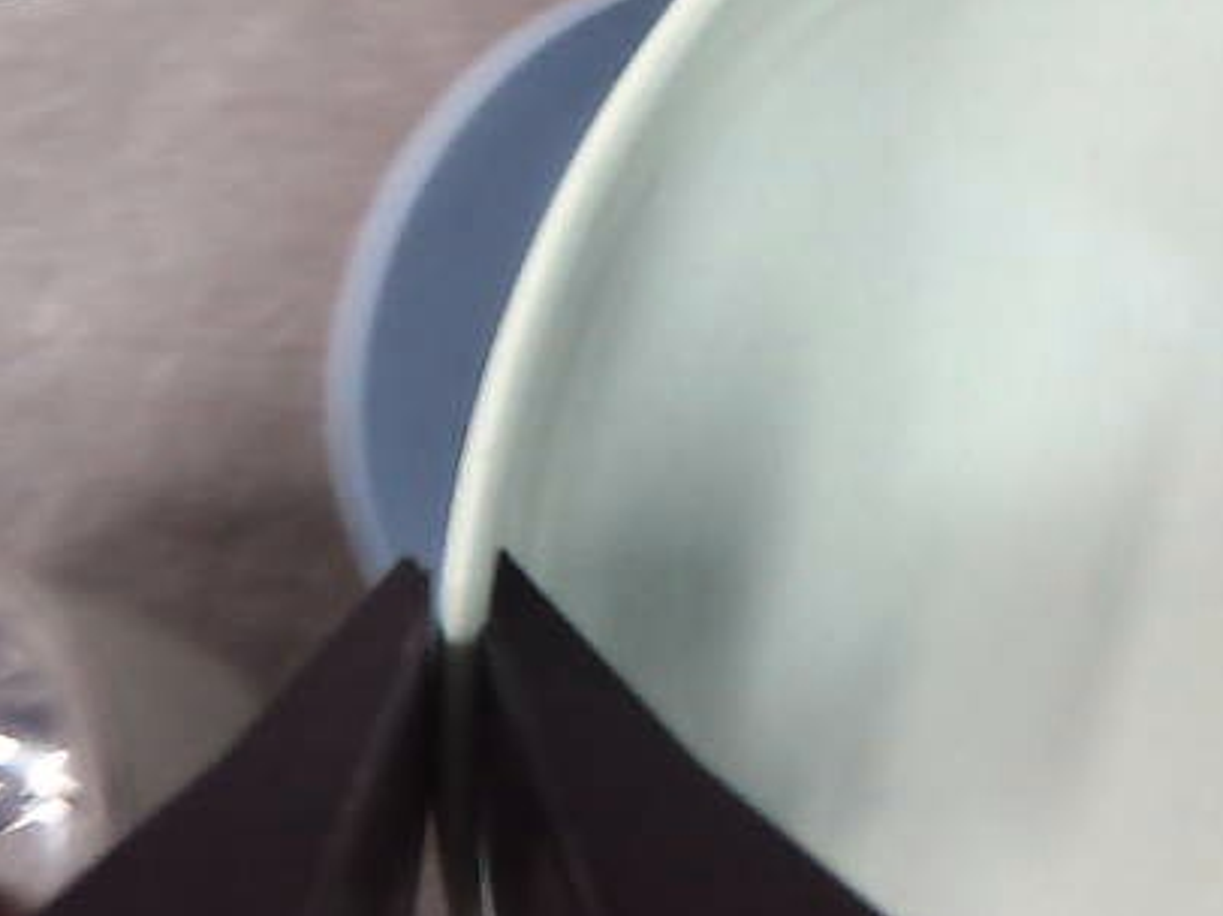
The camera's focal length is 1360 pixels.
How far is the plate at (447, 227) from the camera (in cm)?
31.9
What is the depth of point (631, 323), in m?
0.143
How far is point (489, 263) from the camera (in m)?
0.336
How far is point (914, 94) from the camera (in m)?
0.157
